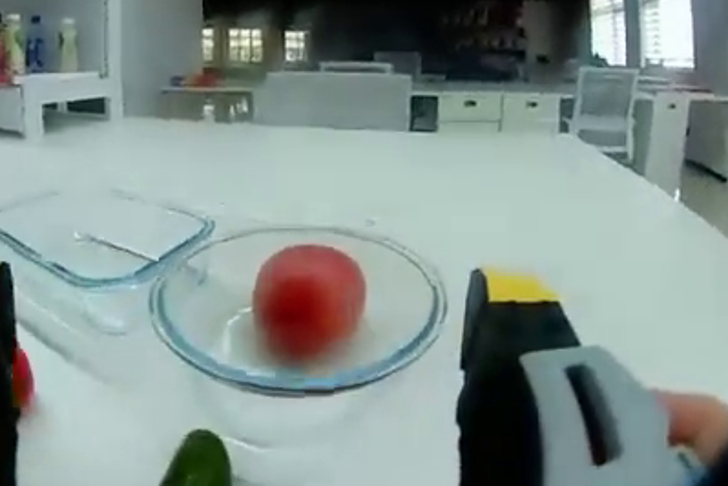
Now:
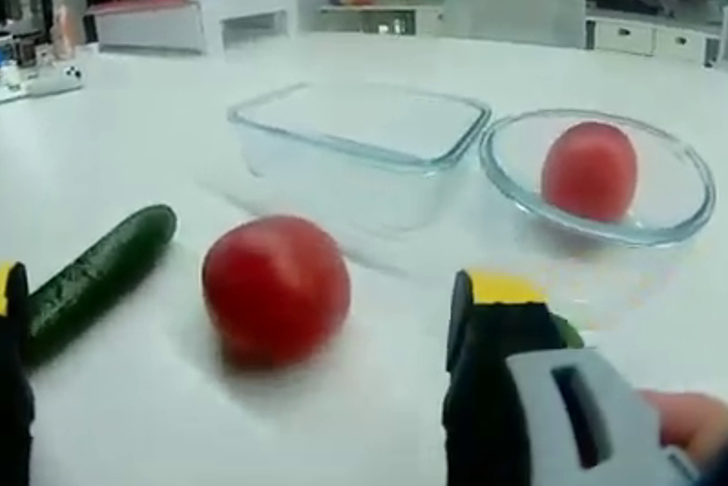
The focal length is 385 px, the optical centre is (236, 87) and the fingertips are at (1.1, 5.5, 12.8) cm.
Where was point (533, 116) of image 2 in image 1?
[254, 234]
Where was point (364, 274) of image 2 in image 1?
[63, 370]
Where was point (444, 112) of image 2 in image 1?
[173, 223]
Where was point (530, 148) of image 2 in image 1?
[245, 267]
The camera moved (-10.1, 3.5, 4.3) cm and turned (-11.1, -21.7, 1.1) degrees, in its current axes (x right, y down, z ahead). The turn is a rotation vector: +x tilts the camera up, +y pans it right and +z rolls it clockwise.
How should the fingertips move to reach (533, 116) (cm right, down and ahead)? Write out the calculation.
Match in image 1: (254, 234)
Lens distortion: too large to triangulate
Estimated depth ≈ 21.8 cm
Right of the camera ≈ 21.6 cm
Down from the camera ≈ 2.1 cm
From the fingertips = (right, down, depth) - fingertips = (21.6, 2.1, 21.8) - (1.1, 5.5, 12.8) = (20.5, -3.4, 9.0) cm
Between the fingers? no
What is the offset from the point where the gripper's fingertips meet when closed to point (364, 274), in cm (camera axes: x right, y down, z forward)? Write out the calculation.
Match in image 1: (63, 370)
Lens distortion: too large to triangulate
Estimated depth ≈ 19.3 cm
Right of the camera ≈ 7.3 cm
Down from the camera ≈ 10.7 cm
From the fingertips = (right, down, depth) - fingertips = (7.3, 10.7, 19.3) - (1.1, 5.5, 12.8) = (6.2, 5.2, 6.5) cm
Between the fingers? no
